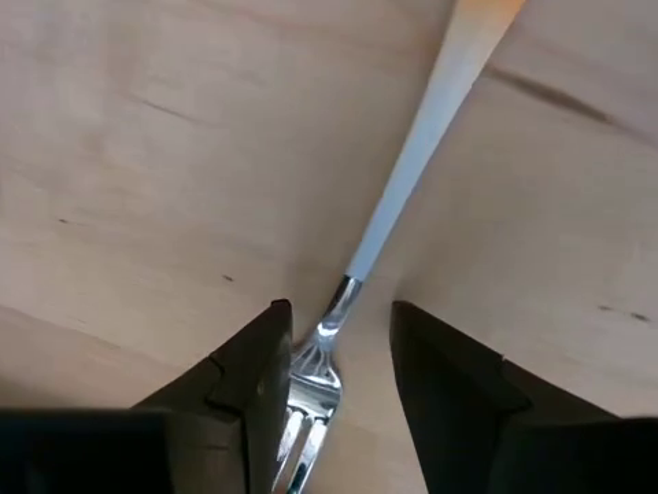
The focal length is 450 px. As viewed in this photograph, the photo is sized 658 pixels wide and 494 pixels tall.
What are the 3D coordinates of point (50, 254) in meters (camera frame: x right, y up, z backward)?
(-0.077, -0.002, -0.117)

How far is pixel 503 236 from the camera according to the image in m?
0.096

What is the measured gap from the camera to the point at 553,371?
0.109 m

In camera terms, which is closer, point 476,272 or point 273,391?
point 273,391

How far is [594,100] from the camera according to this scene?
0.083 meters

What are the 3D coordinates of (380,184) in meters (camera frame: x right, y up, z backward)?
(0.011, 0.013, -0.095)

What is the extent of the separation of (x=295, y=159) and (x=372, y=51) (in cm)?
2.6

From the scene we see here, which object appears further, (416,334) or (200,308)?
(200,308)

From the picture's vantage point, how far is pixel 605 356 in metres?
0.105

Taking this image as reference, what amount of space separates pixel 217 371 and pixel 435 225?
55 millimetres

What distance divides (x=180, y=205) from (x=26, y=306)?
66 millimetres

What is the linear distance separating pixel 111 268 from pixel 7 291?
0.040 m

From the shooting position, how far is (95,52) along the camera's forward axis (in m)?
0.092

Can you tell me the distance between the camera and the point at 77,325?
127mm

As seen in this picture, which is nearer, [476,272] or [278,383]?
[278,383]

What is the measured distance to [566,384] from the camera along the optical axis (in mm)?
110

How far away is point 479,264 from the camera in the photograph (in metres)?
0.100
